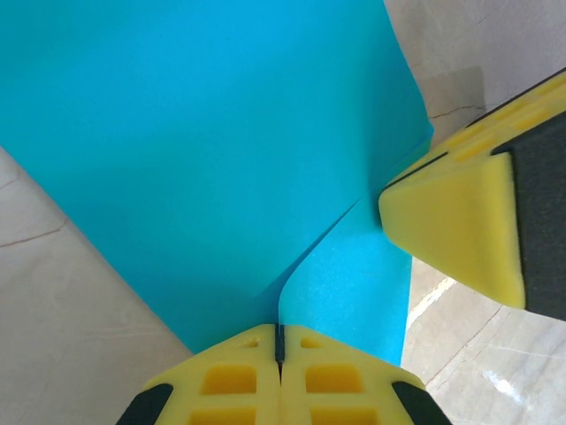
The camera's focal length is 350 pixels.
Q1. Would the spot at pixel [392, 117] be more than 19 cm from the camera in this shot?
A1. nope

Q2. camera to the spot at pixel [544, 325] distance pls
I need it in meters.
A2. Estimated at 0.153 m.

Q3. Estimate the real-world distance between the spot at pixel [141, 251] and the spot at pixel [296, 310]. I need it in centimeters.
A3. About 4.4 cm.

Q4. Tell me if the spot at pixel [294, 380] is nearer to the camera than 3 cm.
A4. nope

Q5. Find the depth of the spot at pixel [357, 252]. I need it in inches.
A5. Approximately 4.0 in.

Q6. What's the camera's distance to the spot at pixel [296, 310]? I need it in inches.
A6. Its depth is about 3.8 in.

